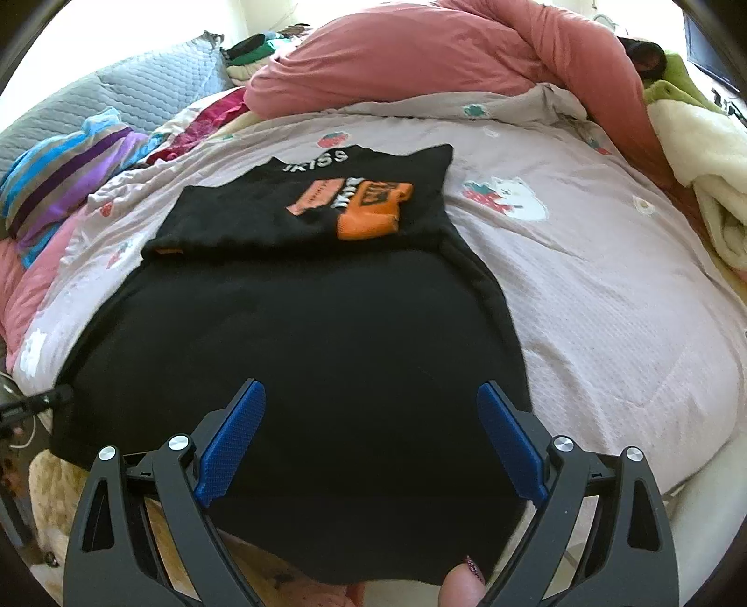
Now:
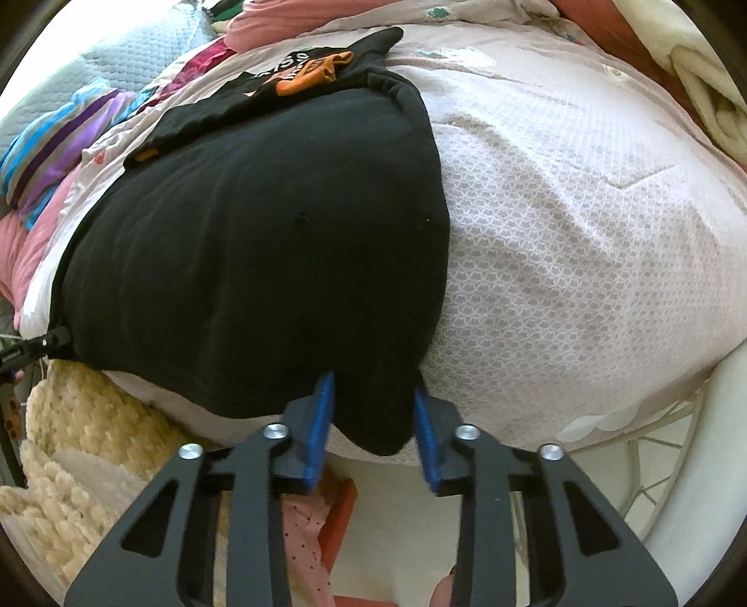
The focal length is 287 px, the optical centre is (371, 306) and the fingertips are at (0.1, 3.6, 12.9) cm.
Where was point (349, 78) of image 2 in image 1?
[419, 235]
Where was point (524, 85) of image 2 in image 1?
[580, 264]
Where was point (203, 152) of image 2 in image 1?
[260, 305]
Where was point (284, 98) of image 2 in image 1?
[345, 243]
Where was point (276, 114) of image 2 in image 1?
[337, 266]
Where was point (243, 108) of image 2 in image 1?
[296, 243]
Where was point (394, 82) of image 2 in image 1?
[480, 275]
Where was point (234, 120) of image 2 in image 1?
[285, 254]
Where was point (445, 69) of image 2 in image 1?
[508, 230]
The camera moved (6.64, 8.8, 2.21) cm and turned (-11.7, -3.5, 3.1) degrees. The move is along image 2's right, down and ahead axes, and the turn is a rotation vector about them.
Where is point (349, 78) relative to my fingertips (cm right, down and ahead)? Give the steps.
Same point in image 1: (419, 235)
Lens distortion: too large to triangulate
Depth: about 18.4 cm
Right of the camera: about -1.8 cm
Down from the camera: about -19.1 cm
Offset = (right, down, depth) - fingertips = (-1.8, -19.1, 18.4) - (0.1, 3.6, 12.9) = (-1.9, -22.7, 5.5) cm
Between the fingers? no
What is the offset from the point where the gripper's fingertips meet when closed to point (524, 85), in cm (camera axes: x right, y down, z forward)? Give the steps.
Same point in image 1: (580, 264)
Lens distortion: too large to triangulate
Depth: about 14.7 cm
Right of the camera: about 11.8 cm
Down from the camera: about -17.0 cm
Offset = (right, down, depth) - fingertips = (11.8, -17.0, 14.7) - (0.1, 3.6, 12.9) = (11.7, -20.6, 1.8) cm
Between the fingers? no
